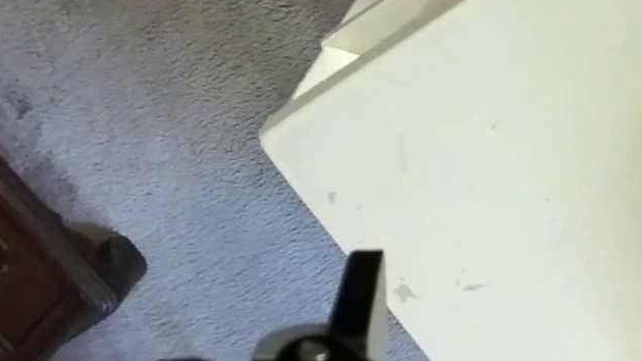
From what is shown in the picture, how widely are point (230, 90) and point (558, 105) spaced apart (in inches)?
31.67

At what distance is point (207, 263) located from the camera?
4.044 feet

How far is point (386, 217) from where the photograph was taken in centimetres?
39.0

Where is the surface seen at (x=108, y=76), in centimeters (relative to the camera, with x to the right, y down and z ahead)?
(-29.6, -14.7, 113.5)

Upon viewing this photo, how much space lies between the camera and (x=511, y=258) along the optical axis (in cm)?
38.9

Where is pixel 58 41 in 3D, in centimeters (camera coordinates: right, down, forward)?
(-35.9, -19.4, 112.6)

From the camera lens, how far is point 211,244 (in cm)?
121.8

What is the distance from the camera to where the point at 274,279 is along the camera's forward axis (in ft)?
4.028

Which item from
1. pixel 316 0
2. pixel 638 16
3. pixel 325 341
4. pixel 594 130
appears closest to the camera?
pixel 325 341

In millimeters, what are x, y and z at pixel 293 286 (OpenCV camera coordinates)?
(-41, 170, 1228)

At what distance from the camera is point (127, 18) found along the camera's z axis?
3.607 feet

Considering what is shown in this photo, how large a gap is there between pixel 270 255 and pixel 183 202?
0.154 m

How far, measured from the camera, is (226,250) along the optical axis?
4.001 feet

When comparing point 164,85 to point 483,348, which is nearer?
point 483,348

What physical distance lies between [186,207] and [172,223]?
1.48 inches

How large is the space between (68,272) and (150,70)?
302 mm

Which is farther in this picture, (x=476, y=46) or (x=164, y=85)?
(x=164, y=85)

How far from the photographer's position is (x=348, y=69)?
37.2 cm

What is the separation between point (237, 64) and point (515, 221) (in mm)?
773

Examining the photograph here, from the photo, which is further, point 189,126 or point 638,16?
point 189,126

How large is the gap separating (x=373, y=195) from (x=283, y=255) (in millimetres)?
834

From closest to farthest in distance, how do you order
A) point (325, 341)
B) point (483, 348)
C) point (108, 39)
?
point (325, 341) → point (483, 348) → point (108, 39)

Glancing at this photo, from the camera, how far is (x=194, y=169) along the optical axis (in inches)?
46.16
